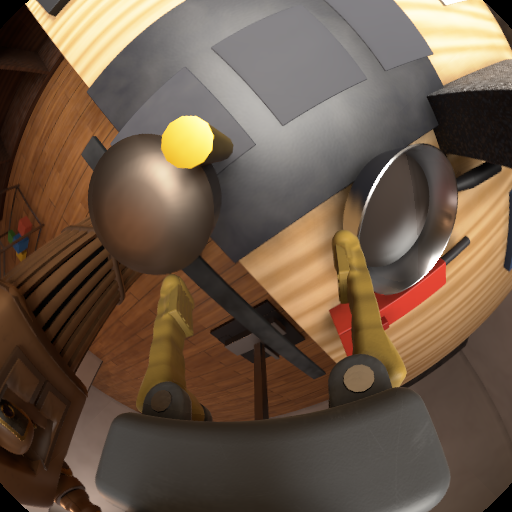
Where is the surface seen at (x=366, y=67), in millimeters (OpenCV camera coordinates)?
(112, -191, 124)

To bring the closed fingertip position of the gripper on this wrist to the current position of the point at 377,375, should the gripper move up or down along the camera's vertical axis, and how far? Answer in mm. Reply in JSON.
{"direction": "down", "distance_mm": 24}

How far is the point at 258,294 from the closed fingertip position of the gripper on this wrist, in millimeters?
1083

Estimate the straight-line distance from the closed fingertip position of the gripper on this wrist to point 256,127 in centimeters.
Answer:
12.9

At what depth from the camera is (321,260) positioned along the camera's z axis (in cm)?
24.3

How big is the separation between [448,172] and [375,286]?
0.530ft

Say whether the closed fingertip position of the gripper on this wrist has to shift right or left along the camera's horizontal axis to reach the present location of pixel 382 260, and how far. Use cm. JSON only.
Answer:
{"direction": "right", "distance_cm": 16.1}

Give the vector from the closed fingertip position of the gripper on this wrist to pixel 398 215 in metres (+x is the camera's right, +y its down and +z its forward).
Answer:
(0.168, -0.058, 0.066)

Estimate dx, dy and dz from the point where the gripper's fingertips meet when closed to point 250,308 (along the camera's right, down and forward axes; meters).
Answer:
(-0.008, 0.060, 0.132)

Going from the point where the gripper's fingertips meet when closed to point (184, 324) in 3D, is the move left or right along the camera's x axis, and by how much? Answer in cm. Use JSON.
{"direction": "left", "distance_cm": 4.1}

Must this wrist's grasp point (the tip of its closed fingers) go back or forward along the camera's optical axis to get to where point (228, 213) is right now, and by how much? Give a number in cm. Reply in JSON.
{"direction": "forward", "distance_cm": 6.5}

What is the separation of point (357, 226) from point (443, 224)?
16.5cm

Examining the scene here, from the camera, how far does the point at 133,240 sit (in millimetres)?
116

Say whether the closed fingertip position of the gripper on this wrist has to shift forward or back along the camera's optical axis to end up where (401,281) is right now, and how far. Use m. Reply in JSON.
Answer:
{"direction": "forward", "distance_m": 0.080}

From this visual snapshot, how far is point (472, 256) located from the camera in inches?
9.73

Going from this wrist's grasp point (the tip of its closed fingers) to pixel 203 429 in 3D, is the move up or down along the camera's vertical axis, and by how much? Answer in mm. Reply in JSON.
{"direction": "down", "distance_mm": 31}

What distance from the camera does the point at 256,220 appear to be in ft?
0.671

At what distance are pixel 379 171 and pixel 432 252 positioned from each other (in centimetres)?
16.5

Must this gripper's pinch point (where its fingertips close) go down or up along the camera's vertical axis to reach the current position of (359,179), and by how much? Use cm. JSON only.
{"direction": "up", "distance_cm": 8.0}

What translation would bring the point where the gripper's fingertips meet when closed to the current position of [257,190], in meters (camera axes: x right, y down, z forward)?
(0.001, -0.072, 0.055)
